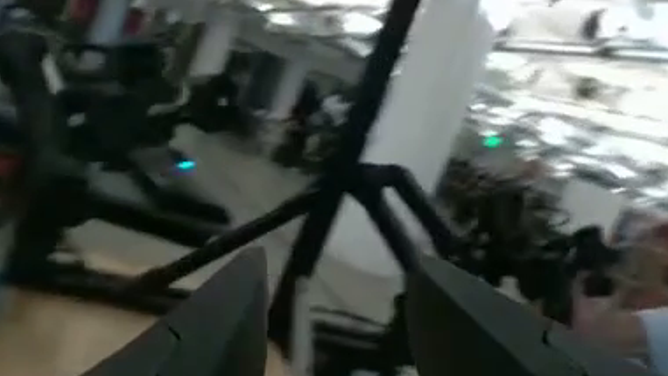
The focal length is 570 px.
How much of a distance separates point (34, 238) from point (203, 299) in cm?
67.5

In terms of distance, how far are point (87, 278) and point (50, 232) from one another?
2.92 inches

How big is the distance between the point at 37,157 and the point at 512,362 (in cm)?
67.7

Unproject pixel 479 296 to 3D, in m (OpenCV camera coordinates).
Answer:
(0.021, 0.016, 0.086)

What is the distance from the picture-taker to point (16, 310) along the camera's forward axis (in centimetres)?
58.6

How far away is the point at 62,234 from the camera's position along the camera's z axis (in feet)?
2.305

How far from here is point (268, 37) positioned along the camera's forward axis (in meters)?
4.603

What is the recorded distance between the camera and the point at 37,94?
2.139 feet

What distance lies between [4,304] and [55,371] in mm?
121

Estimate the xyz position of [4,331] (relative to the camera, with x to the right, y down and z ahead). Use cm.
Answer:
(-33.1, 14.4, 54.5)

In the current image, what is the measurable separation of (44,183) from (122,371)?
26.07 inches

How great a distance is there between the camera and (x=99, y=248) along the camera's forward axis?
31.05 inches

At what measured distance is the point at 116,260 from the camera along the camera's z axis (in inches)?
30.94

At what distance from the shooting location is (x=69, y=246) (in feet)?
2.398

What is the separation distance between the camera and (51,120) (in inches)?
25.48

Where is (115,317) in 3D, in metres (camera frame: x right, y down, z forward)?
(-0.263, 0.155, 0.665)

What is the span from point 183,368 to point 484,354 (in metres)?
0.038

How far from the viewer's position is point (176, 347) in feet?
0.218
